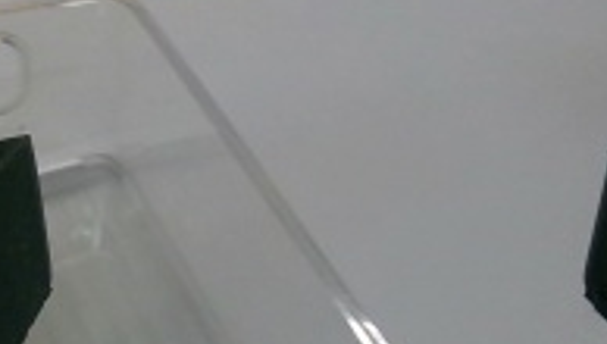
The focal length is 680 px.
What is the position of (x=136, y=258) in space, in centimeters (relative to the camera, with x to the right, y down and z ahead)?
(-6.0, 3.1, 23.9)

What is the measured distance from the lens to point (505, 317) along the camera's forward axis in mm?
268

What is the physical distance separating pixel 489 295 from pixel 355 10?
18.8cm

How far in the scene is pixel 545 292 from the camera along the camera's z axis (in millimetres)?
283

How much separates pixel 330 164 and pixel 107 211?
10.0cm

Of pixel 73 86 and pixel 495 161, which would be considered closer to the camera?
pixel 73 86

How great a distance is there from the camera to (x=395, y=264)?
0.27m

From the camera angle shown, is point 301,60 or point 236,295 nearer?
point 236,295

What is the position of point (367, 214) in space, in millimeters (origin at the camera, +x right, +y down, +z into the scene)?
(27, 18, 286)

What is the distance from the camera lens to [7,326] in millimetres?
87

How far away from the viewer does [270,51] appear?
1.130ft

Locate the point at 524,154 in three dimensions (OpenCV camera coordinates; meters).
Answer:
(0.109, -0.008, 0.342)

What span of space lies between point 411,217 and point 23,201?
8.55 inches

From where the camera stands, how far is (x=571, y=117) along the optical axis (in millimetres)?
376

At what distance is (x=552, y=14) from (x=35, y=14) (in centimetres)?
34.3

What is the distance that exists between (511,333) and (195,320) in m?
0.12

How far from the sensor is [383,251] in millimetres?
275

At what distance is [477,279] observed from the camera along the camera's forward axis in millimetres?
278

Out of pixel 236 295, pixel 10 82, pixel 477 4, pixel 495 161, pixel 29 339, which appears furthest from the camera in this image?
pixel 477 4

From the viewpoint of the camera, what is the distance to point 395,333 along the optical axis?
0.25 m

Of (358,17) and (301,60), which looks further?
(358,17)

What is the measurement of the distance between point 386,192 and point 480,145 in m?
0.07

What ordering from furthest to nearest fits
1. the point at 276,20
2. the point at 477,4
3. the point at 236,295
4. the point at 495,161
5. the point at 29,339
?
the point at 477,4
the point at 276,20
the point at 495,161
the point at 236,295
the point at 29,339
